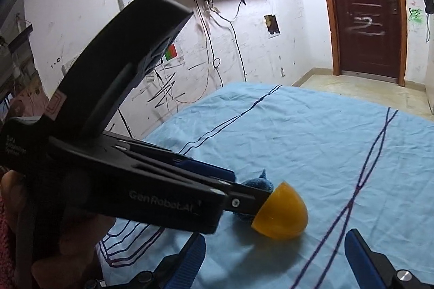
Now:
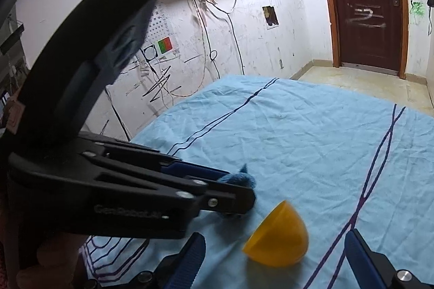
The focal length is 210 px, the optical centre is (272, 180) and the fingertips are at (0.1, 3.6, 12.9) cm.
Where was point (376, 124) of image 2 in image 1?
[370, 125]
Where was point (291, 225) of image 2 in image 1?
[292, 203]
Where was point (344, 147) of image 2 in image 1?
[342, 144]
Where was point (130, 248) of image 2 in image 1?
[146, 234]
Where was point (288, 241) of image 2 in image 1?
[291, 217]
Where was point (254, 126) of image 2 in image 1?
[260, 128]
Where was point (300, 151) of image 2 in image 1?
[302, 148]
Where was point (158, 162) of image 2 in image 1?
[172, 159]
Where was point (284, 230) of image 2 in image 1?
[287, 208]
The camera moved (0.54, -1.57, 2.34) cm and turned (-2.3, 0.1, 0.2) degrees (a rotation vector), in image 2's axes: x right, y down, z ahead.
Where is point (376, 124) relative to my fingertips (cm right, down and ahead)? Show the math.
Same point in image 1: (370, 125)
Lens distortion: too large to triangulate
Depth by eye ~ 21.1 cm
Right of the camera ~ 11.7 cm
Down from the camera ~ -6.3 cm
From the fingertips = (right, down, depth) - fingertips = (11.7, -6.3, 21.1) - (0.1, 3.6, 12.9) = (11.6, -9.9, 8.2) cm
Would closing now pinch that exact spot? no
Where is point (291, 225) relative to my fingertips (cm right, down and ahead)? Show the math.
Same point in image 1: (292, 203)
Lens distortion: small
Without the rotation = (292, 203) rotated by (2.3, -0.1, -0.2) degrees = (292, 194)
Parallax in y = 194 - 225 = -31 px
Pixels from centre = 194 - 180 = 14 px
Depth = (focal length * move down - pixels from centre * move ahead) / parallax = (210 * (-1.57) - 14 * 2.34) / (-31) = (-329.7 - 32.76) / (-31) = -362.46 / (-31) = 11.7 cm
Right of the camera = (x - centre x) * depth / focal length = (291 - 272) * 11.7 / 210 = 1.1 cm
Down from the camera = (y - centre y) * depth / focal length = (225 - 180) * 11.7 / 210 = 2.5 cm
From the fingertips = (right, down, depth) - fingertips = (1.1, 2.5, 11.7) - (0.1, 3.6, 12.9) = (1.0, -1.1, -1.2) cm
Would closing now pinch that exact spot? maybe
